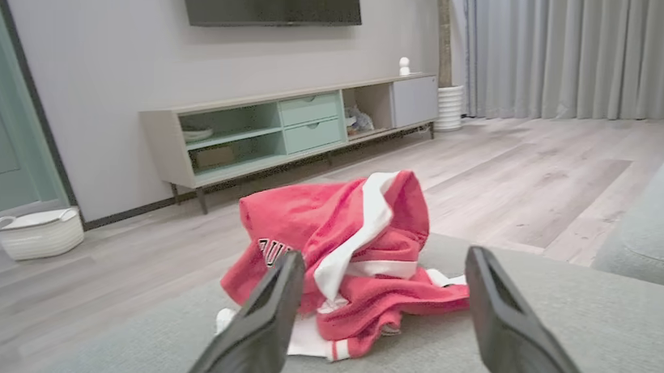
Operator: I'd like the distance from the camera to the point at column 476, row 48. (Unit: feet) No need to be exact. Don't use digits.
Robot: Thirteen feet.
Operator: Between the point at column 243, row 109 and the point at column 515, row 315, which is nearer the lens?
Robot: The point at column 515, row 315.
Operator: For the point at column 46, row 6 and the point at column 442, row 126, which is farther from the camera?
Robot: The point at column 442, row 126.
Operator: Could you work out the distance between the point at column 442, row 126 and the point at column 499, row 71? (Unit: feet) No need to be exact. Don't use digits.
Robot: Three feet.
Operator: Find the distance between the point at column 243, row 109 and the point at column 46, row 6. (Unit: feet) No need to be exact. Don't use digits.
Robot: Three feet.
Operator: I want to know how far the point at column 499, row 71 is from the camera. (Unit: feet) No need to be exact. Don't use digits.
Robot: Twelve feet.
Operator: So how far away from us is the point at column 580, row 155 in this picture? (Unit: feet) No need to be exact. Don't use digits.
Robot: Seven feet.
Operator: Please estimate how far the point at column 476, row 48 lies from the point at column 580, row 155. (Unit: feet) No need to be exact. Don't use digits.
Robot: Seven feet.
